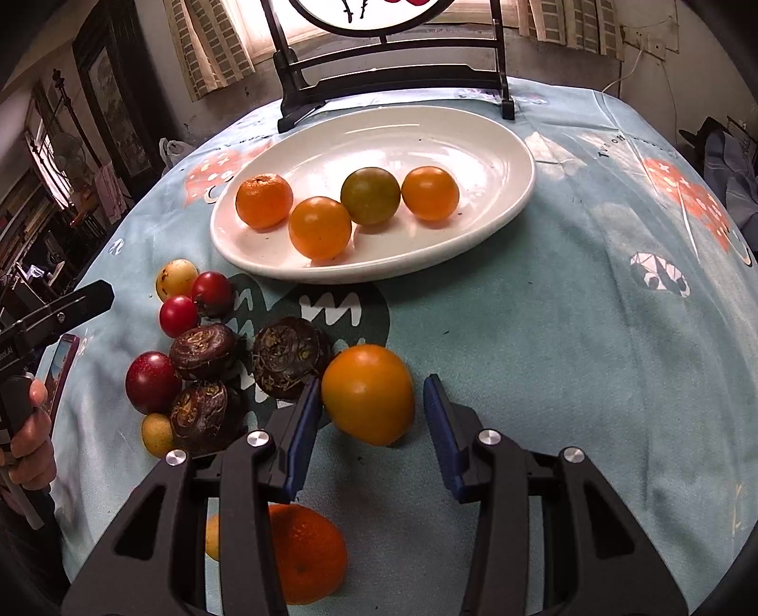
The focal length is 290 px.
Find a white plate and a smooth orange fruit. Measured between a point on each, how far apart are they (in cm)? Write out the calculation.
White plate: at (491, 163), depth ≈ 20.8 cm
Smooth orange fruit: at (367, 384), depth ≈ 10.3 cm
Offset across the image ≈ 17.9 cm
Depth offset = 20.8 - 10.3 = 10.5 cm
Straight-line distance = √(offset across the image² + depth offset²) = √(17.9² + 10.5²) = 20.8 cm
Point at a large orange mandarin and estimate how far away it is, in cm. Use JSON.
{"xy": [320, 221], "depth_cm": 15.1}
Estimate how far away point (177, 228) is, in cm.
27.5
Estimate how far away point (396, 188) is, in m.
0.168
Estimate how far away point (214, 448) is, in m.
0.114
